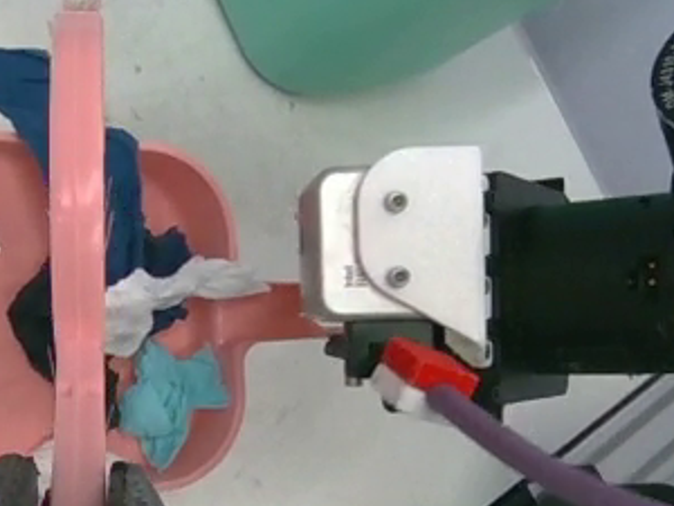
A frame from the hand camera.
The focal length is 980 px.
Input: What depth does the camera see the spot at x=585, y=455 at (centimeters)? Return JSON.
Output: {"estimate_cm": 69.8}
Input: Say which is nearer to the lens: the spot at x=508, y=228 or the spot at x=156, y=277. Return JSON.
Output: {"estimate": "spot at x=508, y=228"}
Input: Compute the depth of the spot at x=3, y=369 in camera coordinates. Give it in centimeters. Return JSON.
Output: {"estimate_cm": 35.7}
Input: Need to know the nearer one: the spot at x=468, y=385 or the spot at x=549, y=408. Return JSON.
Output: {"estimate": "spot at x=468, y=385"}
Input: What's the distance to the spot at x=367, y=320 from the camera position (centimeters)? Return JSON.
Output: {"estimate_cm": 27.2}
Input: What's the distance between the spot at x=585, y=455 and the spot at x=367, y=320 (centimeters)? Return JSON.
Output: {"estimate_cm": 46.9}
